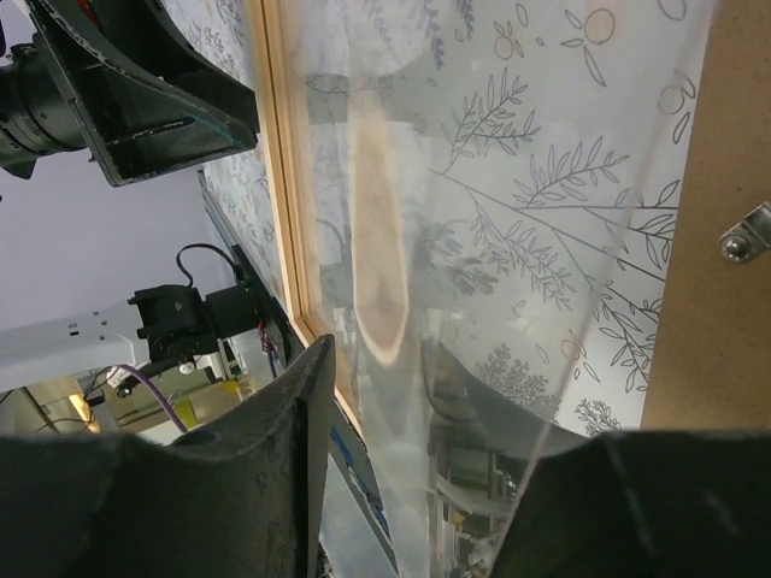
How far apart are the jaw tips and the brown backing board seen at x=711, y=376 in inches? 3.5 inches.
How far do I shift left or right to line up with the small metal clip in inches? 3.1 inches to the right.
